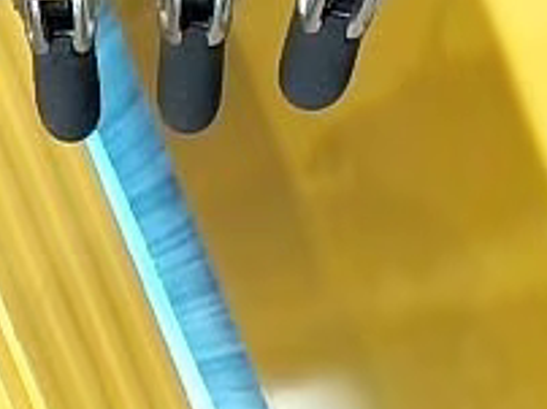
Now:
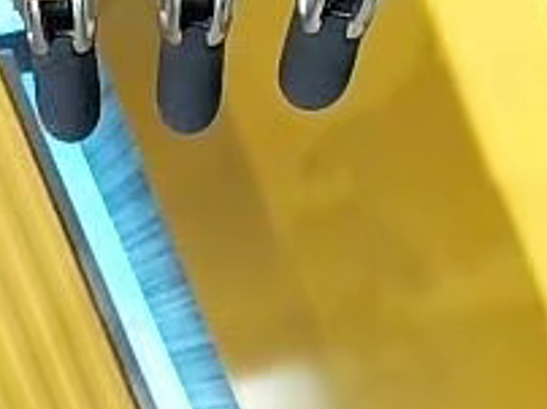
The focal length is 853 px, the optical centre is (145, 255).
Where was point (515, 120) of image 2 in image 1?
out of view
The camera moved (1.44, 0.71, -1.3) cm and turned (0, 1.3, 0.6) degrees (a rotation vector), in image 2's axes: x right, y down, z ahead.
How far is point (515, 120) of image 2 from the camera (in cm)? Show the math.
In image 1: out of view, so can't triangulate
Estimated depth: about 42.4 cm
